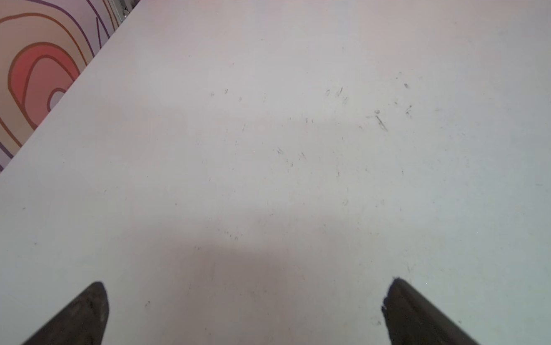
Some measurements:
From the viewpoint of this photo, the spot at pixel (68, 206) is 195 millimetres away.
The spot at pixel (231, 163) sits 215 millimetres from the camera.
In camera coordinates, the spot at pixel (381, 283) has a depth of 173 millimetres.
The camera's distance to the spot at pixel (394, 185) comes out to 206 millimetres.
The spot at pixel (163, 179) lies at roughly 208 millimetres from the camera.
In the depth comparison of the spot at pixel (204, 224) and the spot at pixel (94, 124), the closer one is the spot at pixel (204, 224).
